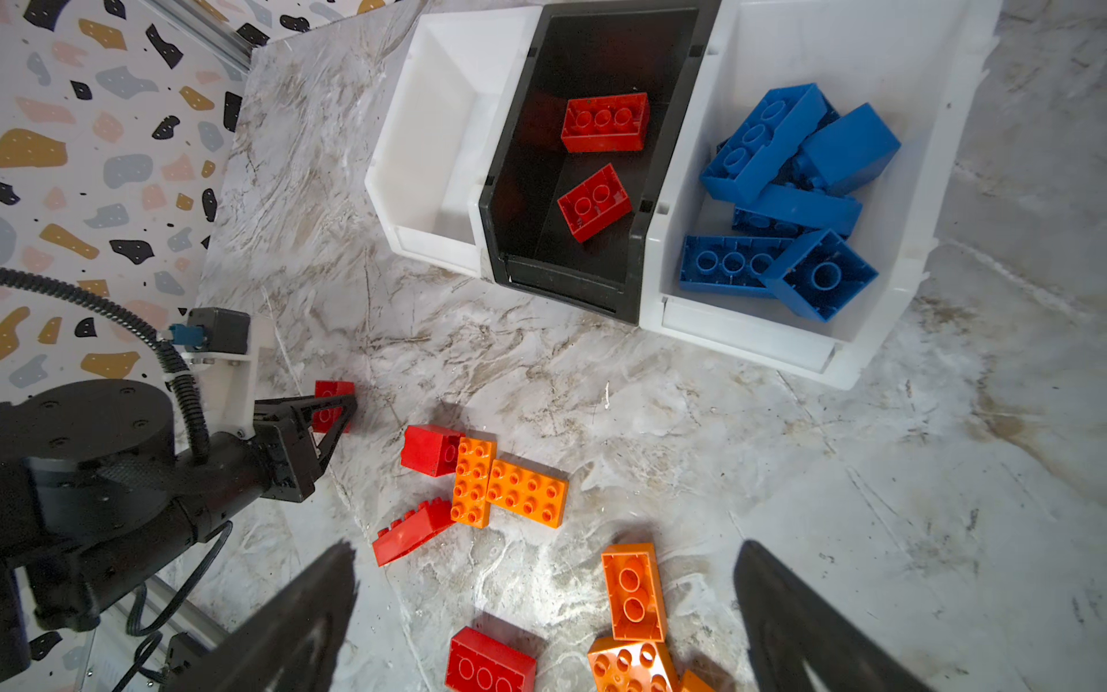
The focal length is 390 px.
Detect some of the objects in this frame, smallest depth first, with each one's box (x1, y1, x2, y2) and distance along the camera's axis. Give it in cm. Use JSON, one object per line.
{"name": "blue toy brick", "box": [760, 229, 878, 322], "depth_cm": 20.2}
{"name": "white plastic bin", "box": [640, 0, 1001, 389], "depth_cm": 20.5}
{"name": "blue toy brick", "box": [701, 84, 828, 203], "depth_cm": 21.6}
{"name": "blue toy brick", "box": [793, 103, 901, 195], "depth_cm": 22.2}
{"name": "blue toy brick", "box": [736, 184, 863, 238], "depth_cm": 22.3}
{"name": "orange toy brick", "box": [588, 637, 679, 692], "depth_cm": 24.3}
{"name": "blue toy brick", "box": [680, 236, 793, 298], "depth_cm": 24.8}
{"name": "orange toy brick", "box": [601, 544, 667, 642], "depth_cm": 25.7}
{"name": "black plastic bin", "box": [480, 0, 719, 324], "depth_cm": 25.9}
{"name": "orange toy brick", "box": [486, 460, 568, 529], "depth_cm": 29.3}
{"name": "orange toy brick", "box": [450, 437, 497, 529], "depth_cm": 31.6}
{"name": "white plastic bin", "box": [366, 6, 541, 279], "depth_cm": 36.3}

